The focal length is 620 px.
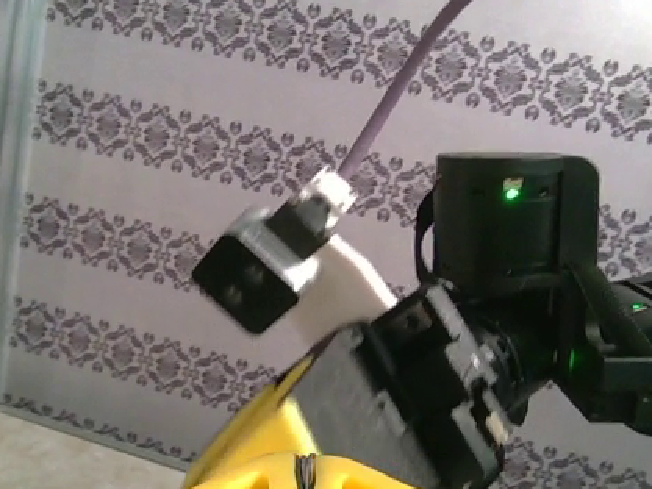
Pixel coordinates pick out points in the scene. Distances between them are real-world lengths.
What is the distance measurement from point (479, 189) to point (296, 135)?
0.430 metres

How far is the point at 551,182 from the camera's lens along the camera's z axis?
259 millimetres

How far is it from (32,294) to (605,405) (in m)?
0.688

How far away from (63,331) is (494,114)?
0.566 metres

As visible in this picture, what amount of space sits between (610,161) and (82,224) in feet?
1.922

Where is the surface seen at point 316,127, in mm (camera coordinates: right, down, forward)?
(-11, -125, 663)

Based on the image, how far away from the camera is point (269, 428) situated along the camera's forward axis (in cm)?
17.8

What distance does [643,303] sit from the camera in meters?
0.287

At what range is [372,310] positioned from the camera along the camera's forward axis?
9.72 inches

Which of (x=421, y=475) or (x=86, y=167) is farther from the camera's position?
(x=86, y=167)

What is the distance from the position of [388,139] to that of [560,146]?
172 millimetres

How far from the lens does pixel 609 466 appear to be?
66.5cm

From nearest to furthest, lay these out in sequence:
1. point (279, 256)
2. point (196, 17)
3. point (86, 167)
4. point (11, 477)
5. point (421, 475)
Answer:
point (421, 475), point (279, 256), point (11, 477), point (196, 17), point (86, 167)

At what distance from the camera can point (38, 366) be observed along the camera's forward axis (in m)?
0.763

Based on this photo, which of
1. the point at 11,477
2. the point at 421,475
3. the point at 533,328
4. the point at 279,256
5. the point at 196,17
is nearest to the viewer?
the point at 421,475

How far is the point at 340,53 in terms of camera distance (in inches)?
25.50

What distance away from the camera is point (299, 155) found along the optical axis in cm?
67.1

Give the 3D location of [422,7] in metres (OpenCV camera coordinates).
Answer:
(0.097, -0.238, 0.628)

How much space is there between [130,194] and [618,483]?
0.631 metres

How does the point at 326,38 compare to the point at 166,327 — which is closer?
the point at 326,38

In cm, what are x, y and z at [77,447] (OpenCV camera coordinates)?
(-27.1, 22.1, 64.9)

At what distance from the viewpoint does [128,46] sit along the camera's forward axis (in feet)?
2.236

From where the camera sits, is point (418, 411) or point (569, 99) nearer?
point (418, 411)
